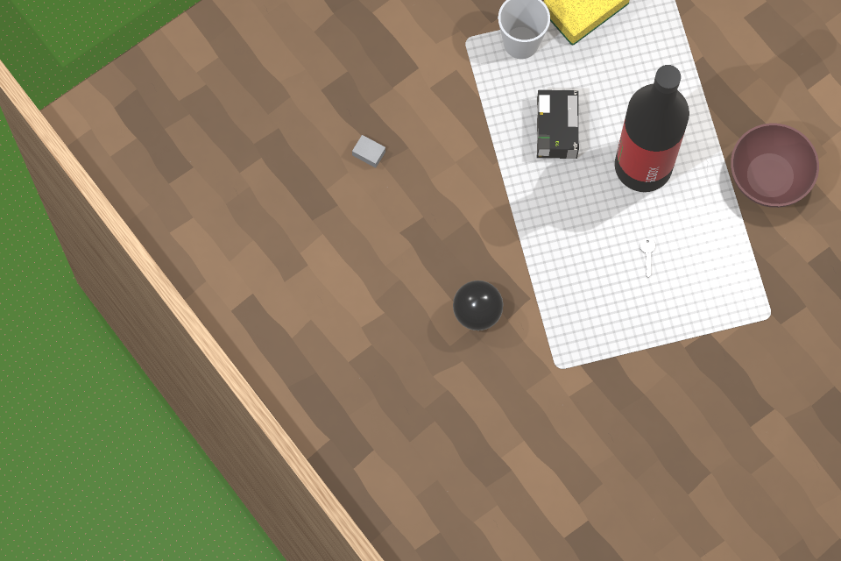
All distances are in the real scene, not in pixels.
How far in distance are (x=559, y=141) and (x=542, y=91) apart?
72 millimetres

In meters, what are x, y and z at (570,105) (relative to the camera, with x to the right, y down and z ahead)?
(0.194, -0.226, 3.092)

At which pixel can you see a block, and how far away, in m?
(369, 151), 3.091 m

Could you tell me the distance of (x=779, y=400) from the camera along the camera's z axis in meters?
3.01

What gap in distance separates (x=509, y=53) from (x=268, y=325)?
0.48m

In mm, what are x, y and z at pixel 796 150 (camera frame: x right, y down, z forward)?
(487, -168, 3093)

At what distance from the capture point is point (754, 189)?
10.144ft

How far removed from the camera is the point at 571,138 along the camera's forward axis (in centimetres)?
307.9

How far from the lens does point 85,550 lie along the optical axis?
143.94 inches

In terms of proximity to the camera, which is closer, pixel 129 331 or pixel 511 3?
pixel 511 3

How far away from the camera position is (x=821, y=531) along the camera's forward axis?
2963 mm

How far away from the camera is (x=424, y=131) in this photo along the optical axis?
10.229ft

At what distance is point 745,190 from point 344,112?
0.53 metres

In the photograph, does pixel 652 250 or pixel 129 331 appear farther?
pixel 129 331

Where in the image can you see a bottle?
[653,132]

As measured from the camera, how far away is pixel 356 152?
3090 mm

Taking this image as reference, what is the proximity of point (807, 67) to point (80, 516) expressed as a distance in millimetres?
1324

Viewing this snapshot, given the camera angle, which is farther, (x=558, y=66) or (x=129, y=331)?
(x=129, y=331)

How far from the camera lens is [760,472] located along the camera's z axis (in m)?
2.98
